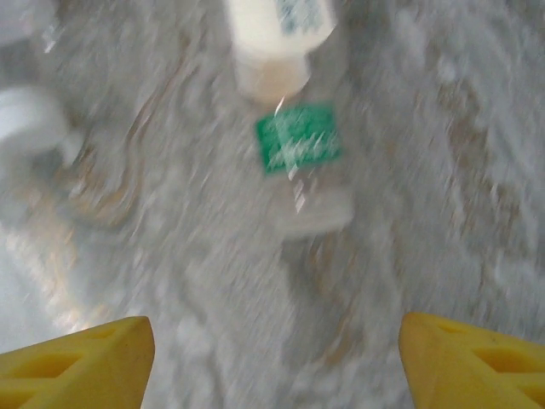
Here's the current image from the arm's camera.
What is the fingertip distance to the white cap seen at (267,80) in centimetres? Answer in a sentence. The gap from the gripper tips to the white cap seen at (267,80) is around 15.1 centimetres.
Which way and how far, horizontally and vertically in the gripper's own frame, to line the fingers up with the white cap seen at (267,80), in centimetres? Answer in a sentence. Aligning the claw with the white cap seen at (267,80) in the gripper frame takes 0.4 centimetres left and 5.5 centimetres up.
